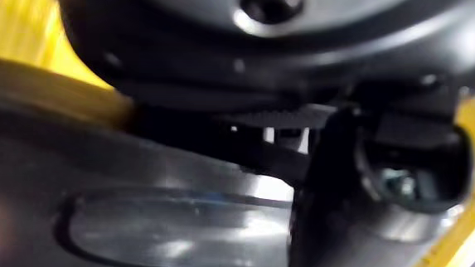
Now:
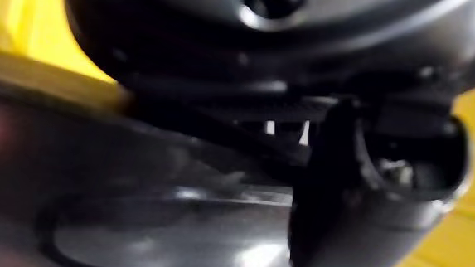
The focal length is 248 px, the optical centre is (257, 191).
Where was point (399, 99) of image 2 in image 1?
on the gripper
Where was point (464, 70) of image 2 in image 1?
on the gripper
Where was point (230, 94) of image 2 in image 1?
on the gripper
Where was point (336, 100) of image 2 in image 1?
on the gripper
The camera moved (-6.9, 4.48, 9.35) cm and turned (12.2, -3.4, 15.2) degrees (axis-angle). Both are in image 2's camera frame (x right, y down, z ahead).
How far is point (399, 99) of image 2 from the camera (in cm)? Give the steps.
In image 1: it moves with the camera, so can't triangulate
Depth ≈ 5.2 cm
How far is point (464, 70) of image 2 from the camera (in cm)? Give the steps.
In image 1: it moves with the camera, so can't triangulate
Depth ≈ 4.8 cm
